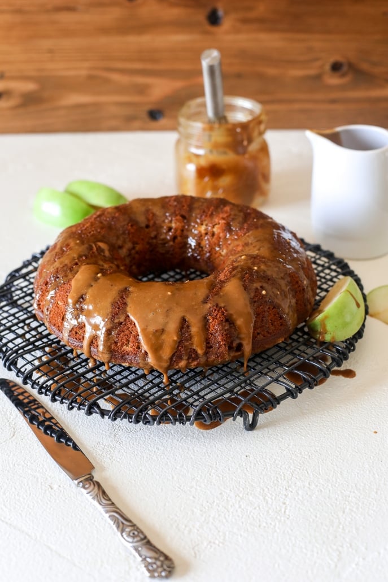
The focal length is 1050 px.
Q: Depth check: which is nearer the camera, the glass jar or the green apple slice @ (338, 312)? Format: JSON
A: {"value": "green apple slice"}
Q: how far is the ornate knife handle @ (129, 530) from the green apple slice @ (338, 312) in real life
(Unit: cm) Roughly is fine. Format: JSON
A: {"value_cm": 24}
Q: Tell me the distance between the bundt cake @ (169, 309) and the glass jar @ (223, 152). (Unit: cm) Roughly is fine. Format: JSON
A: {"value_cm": 30}
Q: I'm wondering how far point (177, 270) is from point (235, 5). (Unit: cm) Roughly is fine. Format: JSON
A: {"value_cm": 42}
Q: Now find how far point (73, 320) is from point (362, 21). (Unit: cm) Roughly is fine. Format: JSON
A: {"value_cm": 61}
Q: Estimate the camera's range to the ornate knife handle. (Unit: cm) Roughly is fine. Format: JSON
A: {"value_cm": 69}
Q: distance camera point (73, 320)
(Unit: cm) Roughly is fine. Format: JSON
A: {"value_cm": 79}
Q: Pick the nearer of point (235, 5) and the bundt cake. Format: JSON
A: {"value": "bundt cake"}
